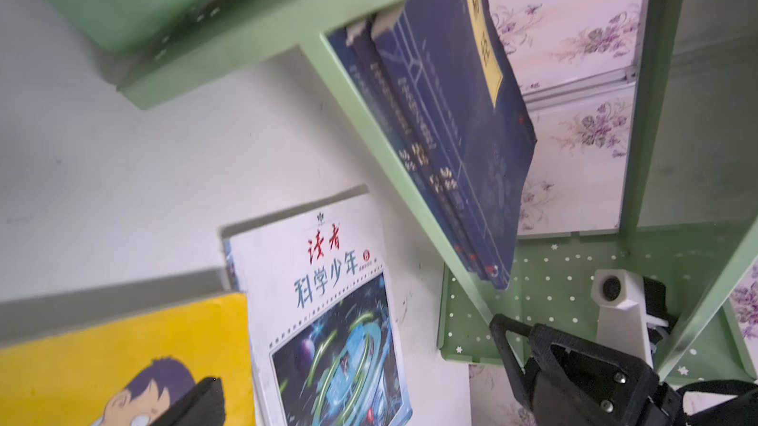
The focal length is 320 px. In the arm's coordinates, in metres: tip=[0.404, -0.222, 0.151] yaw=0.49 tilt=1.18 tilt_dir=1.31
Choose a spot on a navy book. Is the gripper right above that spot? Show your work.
Navy book: at (435, 36)
Where the gripper would land: (155, 361)
Offset right in the picture ≈ 0.036 m
Offset up in the picture ≈ 0.143 m
Picture right, in the arm's axes = (cos(yaw), sin(yaw)) = (cos(0.49), sin(0.49)) = (0.882, 0.471)
Picture up, in the arm's axes = (-sin(yaw), cos(yaw)) = (-0.471, 0.882)
Move = offset right × picture right + offset up × picture up = 0.036 × (0.882, 0.471) + 0.143 × (-0.471, 0.882) = (-0.036, 0.143) m
Target = tip + move = (0.404, -0.222) + (-0.036, 0.143) = (0.368, -0.079) m
Distance to move = √((-0.036)² + 0.143²) = 0.147 m
Lined up (within 0.02 m)? 0.147 ≥ 0.02, so no
